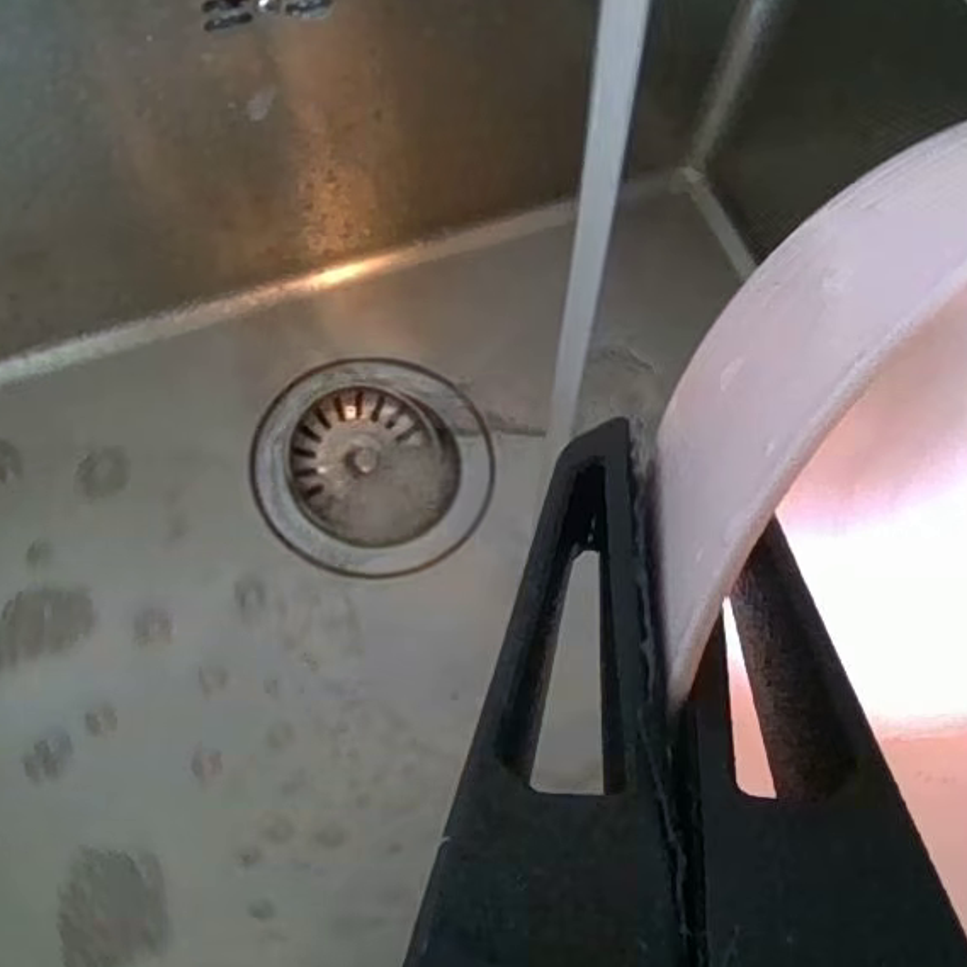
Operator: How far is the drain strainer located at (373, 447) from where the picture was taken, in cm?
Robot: 53.3 centimetres
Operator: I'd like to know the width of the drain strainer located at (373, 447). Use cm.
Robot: 11.3 centimetres
